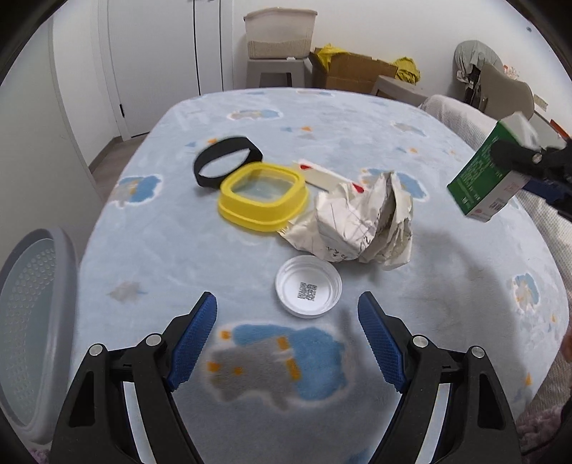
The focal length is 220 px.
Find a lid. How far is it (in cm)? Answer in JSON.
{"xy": [308, 284], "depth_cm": 14.1}
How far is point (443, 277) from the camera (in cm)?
14.9
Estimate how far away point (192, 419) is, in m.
0.085
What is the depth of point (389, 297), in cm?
13.8
